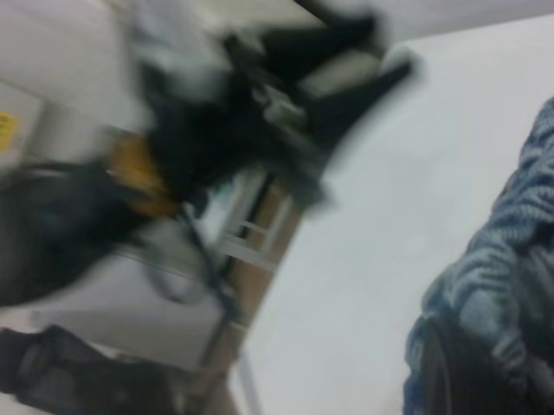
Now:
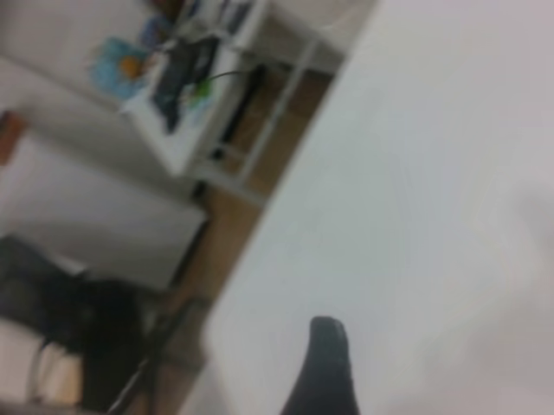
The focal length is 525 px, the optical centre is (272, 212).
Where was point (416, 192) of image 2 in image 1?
[381, 244]
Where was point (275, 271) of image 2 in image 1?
[288, 319]
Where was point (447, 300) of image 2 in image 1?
[404, 317]
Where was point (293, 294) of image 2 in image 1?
[302, 333]
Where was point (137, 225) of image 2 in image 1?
[170, 308]
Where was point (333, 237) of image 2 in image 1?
[328, 285]
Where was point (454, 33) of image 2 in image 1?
[398, 129]
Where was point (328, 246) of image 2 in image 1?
[325, 293]
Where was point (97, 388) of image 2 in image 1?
out of view
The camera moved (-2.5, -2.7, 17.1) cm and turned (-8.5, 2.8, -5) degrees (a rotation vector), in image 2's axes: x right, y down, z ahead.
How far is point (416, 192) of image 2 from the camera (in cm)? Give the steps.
Same point in image 1: (381, 244)
Lens distortion: small
Without the rotation = (381, 244) rotated by (8.5, -2.8, 5) degrees = (355, 174)
Disparity in x = 355 - 416 = -61 px
Pixels from centre = 355 - 272 = 83 px
Depth = (focal length * move right - pixels from centre * move ahead) / disparity = (525 * (-2.5) - 83 * 17.1) / (-61) = (-1312.5 - 1419.3) / (-61) = -2731.8 / (-61) = 44.8 cm
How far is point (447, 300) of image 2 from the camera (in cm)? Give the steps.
Same point in image 1: (404, 317)
Lens distortion: small
Without the rotation = (404, 317) rotated by (8.5, -2.8, 5) degrees = (369, 247)
Disparity in x = 369 - 447 = -78 px
Pixels from centre = 369 - 272 = 97 px
Depth = (focal length * move right - pixels from centre * move ahead) / disparity = (525 * (-2.5) - 97 * 17.1) / (-78) = (-1312.5 - 1658.7) / (-78) = -2971.2 / (-78) = 38.1 cm
